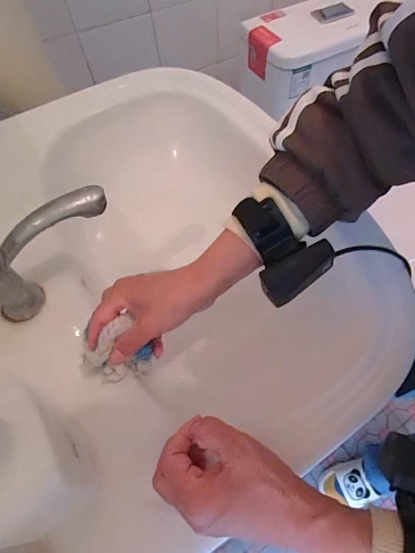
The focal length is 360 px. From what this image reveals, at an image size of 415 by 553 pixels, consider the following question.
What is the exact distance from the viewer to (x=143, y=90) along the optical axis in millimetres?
526

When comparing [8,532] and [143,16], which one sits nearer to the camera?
[8,532]

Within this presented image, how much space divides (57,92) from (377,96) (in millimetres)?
665

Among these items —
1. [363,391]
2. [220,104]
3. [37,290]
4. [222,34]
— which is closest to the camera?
[363,391]

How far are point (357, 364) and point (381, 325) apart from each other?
0.046m

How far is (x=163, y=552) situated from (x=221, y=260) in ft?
0.763

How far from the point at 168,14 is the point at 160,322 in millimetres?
682

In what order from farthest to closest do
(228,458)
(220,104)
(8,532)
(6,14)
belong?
(6,14)
(220,104)
(228,458)
(8,532)

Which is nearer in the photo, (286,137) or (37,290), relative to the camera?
(286,137)

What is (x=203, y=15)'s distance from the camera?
28.44 inches

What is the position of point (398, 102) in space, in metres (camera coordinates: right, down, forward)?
(0.144, -0.131, 0.246)

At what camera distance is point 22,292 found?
1.225ft

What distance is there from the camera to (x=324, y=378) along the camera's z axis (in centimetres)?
34.9

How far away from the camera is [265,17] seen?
68.2 centimetres

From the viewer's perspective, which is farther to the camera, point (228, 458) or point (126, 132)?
point (126, 132)

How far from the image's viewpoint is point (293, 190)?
0.960 ft

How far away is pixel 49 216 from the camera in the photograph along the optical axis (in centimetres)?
31.9

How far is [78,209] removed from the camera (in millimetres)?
326

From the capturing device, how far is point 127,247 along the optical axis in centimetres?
55.1

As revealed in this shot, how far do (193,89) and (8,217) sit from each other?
311mm

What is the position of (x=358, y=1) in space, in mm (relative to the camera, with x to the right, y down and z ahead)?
(352, -639, 756)

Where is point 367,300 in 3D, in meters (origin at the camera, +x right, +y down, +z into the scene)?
(0.166, 0.024, 0.352)

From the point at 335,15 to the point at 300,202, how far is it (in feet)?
2.185
